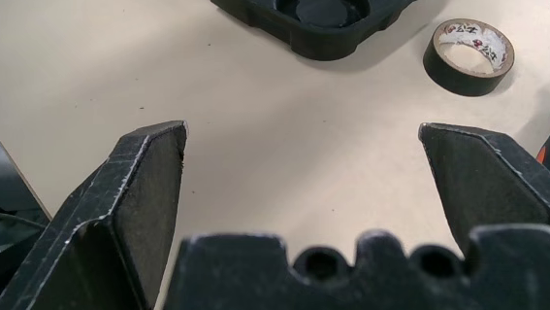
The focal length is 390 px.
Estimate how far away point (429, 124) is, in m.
0.100
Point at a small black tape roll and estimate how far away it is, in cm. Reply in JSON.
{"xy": [474, 34], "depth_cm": 24.6}
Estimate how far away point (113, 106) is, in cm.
20.9
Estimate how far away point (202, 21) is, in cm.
25.3
